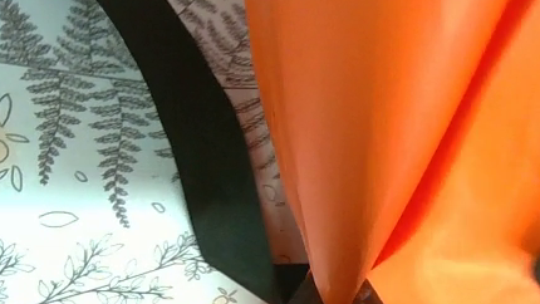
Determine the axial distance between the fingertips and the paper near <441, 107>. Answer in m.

0.044 metres

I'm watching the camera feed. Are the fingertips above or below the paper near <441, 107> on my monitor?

below

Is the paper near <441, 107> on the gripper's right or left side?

right

